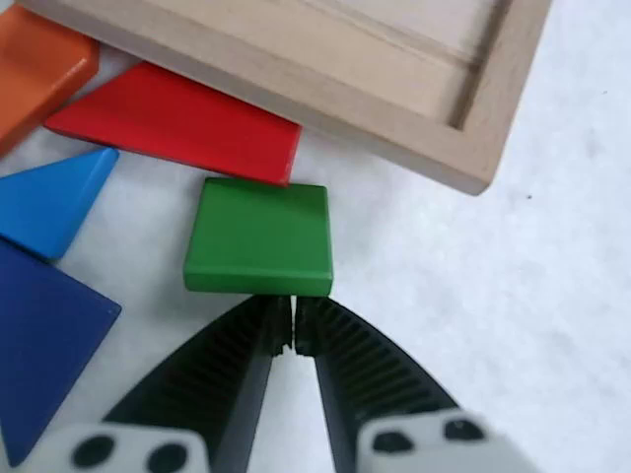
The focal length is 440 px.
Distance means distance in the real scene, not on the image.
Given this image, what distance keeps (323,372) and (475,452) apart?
40mm

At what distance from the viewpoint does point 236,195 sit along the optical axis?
4.93 inches

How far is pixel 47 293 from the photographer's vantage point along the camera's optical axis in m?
0.118

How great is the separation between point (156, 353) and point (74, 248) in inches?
1.48

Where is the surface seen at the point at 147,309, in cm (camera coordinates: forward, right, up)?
(12.7, -5.1, -2.1)

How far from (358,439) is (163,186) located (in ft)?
0.294

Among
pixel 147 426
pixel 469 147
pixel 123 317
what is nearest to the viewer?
pixel 147 426

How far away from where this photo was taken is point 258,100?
10.7 centimetres

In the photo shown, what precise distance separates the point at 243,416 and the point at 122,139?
8.0 centimetres

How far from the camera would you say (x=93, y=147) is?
0.128m

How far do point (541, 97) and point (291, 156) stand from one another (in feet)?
0.274

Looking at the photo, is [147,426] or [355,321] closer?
[147,426]

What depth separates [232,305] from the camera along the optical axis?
130 millimetres

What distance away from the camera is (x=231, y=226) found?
0.120 metres

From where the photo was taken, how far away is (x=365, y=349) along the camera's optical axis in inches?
4.07

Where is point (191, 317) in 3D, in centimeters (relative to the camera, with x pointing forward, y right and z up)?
(12.8, -3.9, -2.3)

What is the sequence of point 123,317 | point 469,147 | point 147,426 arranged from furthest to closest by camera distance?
point 123,317 > point 469,147 > point 147,426

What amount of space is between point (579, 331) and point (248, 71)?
0.125 m

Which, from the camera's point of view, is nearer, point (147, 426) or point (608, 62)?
point (147, 426)

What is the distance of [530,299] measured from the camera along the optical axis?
13.9 centimetres

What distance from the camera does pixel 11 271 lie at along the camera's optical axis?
11.7 cm

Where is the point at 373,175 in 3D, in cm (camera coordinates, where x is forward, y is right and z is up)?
(13.6, 1.4, 1.9)
